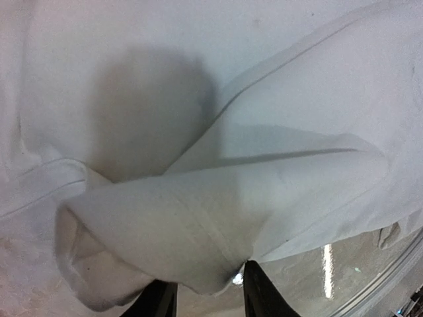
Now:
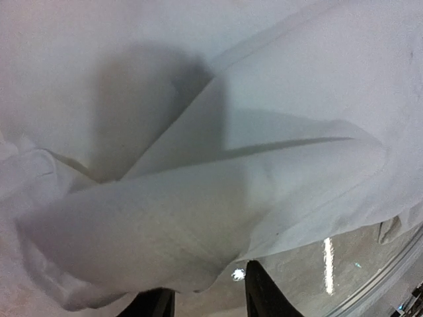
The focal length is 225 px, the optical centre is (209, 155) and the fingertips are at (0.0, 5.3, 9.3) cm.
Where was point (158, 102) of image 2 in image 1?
[185, 120]
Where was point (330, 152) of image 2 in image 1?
[337, 161]
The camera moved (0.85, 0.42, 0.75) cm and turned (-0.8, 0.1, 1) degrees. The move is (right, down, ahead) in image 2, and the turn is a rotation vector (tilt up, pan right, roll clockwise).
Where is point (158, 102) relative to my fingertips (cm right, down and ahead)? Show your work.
Match in image 1: (185, 120)
Lens distortion: small
Without the rotation = (185, 120) rotated by (0.8, -0.1, -1) degrees = (184, 117)
Parallax in x = 184 - 158 = 26 px
Pixels from centre = 184 - 209 = -25 px
Depth = (focal length · move right - pixels from centre · move ahead) / parallax = (225 · 0.85 - (-25) · 0.75) / 26 = (191.25 - (-18.75)) / 26 = 210 / 26 = 8.1 cm
Right of the camera = (x - centre x) · depth / focal length = (158 - 209) · 8.1 / 225 = -1.8 cm
Down from the camera = (y - centre y) · depth / focal length = (102 - 155) · 8.1 / 225 = -1.9 cm
Offset = (right, down, depth) - fingertips = (-1.8, -1.9, 8.1) - (0.0, 5.3, 9.3) = (-1.8, -7.2, -1.2) cm
Between the fingers? no
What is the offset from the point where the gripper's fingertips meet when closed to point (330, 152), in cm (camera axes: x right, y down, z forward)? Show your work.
Match in image 1: (337, 161)
Lens distortion: too large to triangulate
Depth ≈ 10.2 cm
Right of the camera ≈ 6.0 cm
Down from the camera ≈ -0.2 cm
Offset = (right, down, depth) - fingertips = (6.0, -0.2, 10.2) - (0.0, 5.3, 9.3) = (6.0, -5.5, 0.9) cm
Between the fingers? no
